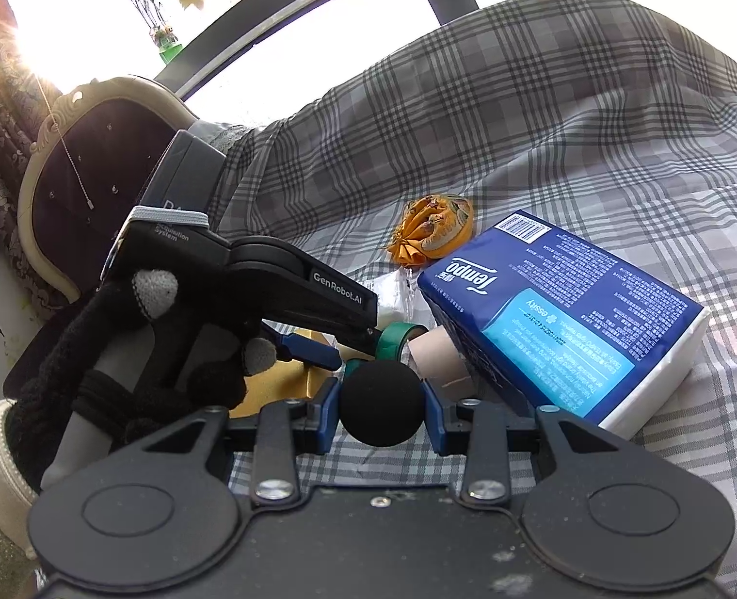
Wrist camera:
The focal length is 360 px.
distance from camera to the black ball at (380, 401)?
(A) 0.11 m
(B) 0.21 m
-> A
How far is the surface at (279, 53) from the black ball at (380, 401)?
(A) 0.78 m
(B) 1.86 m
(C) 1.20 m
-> A
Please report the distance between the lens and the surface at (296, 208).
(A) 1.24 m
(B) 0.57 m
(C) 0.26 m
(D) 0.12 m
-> B
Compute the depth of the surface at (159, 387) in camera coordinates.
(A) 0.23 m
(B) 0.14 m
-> B
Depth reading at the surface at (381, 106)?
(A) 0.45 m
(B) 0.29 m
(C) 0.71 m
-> A
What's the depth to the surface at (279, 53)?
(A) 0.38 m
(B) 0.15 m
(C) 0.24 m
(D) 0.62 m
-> D
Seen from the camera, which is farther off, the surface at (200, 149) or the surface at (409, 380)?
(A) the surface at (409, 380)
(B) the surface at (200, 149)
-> B
